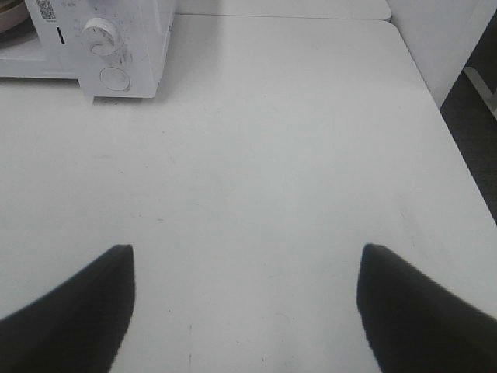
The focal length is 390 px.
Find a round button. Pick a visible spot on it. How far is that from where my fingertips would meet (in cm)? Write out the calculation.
Where the fingertips would meet: at (248, 272), depth ≈ 12.0 cm
Round button: at (114, 78), depth ≈ 48.5 cm
Forward = object depth - fingertip depth = 48.5 - 12.0 = 36.5 cm
Right of the fingertips ≈ -16.6 cm
Down from the fingertips ≈ -14.8 cm
Distance = √(forward² + right² + down²) = √(36.5² + (-16.6)² + (-14.8)²) = 42.7 cm
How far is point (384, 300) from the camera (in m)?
0.10
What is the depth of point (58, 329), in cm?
7.3
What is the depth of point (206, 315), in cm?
35.3
